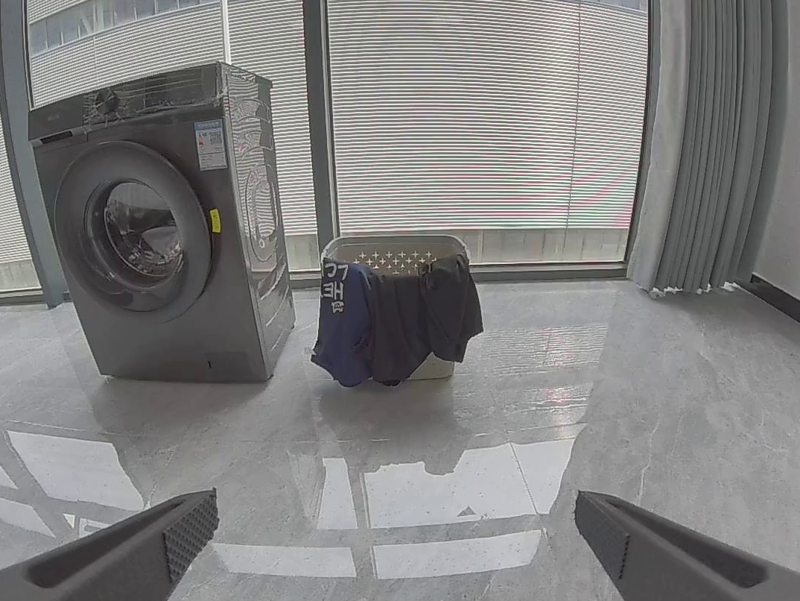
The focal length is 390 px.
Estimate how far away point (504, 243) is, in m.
1.763
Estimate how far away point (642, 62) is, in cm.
140.6
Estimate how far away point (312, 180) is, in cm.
144.5
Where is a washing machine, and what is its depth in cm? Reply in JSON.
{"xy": [154, 171], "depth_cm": 79.8}
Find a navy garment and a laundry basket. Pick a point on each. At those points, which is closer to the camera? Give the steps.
Navy garment: at (348, 287), depth ≈ 92.1 cm
Laundry basket: at (397, 255), depth ≈ 117.8 cm
Depths: 92.1 < 117.8
Closer to the camera: navy garment
